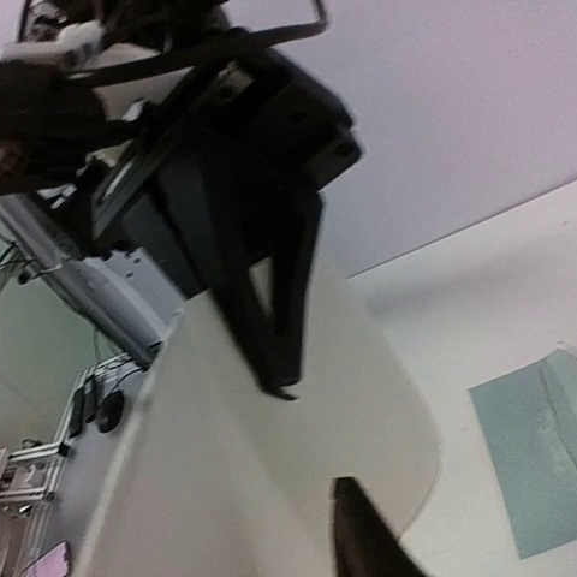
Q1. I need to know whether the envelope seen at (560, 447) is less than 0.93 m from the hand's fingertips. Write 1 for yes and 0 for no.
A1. 1

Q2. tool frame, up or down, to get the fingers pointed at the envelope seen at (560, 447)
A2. down

